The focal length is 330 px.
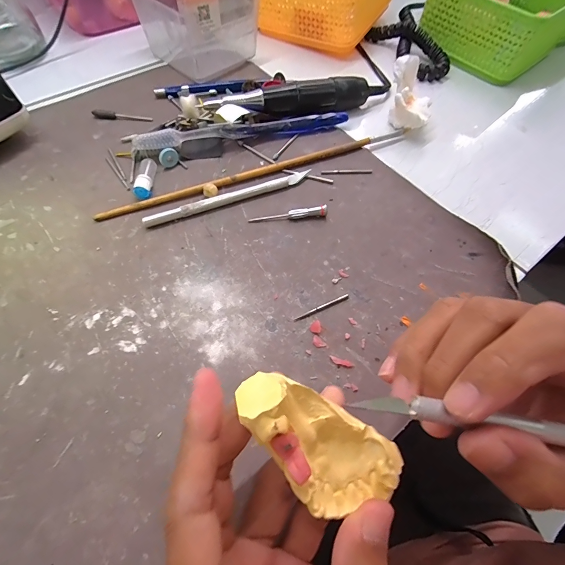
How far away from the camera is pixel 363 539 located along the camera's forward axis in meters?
0.12

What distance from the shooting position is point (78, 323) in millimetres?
207

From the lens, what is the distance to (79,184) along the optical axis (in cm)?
26.4

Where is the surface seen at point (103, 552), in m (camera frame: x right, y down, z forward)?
(-0.082, 0.124, 0.152)

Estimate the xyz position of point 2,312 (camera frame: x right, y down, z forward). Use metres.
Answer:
(-0.175, 0.019, 0.207)

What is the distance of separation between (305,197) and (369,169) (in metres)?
0.07

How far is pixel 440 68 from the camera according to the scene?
0.36 m

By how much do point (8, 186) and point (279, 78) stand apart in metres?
0.26

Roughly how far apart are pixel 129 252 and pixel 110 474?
0.452ft

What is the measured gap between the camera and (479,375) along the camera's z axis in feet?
0.35

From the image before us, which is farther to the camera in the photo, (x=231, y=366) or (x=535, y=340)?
(x=231, y=366)

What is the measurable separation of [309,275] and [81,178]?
20.0 cm

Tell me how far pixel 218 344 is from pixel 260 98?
0.727ft

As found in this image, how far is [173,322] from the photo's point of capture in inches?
8.27

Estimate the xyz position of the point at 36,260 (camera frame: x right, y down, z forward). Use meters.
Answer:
(-0.169, -0.015, 0.228)

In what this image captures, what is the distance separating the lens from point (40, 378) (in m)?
0.19

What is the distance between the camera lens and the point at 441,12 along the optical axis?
1.188 feet

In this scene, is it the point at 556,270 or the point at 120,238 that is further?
the point at 556,270

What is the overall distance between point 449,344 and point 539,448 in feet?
0.13

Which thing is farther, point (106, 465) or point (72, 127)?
point (72, 127)

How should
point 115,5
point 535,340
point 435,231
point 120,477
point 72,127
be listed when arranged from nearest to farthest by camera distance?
point 535,340
point 120,477
point 435,231
point 72,127
point 115,5

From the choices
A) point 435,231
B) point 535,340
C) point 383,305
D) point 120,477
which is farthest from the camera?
point 435,231

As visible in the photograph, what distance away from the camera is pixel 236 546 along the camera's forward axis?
132 mm
